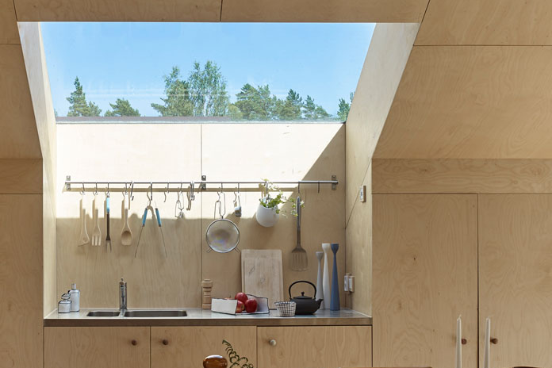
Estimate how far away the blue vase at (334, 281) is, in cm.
465.6
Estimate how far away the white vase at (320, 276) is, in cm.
477.7
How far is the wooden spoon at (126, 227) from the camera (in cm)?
480.9
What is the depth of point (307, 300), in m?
4.449
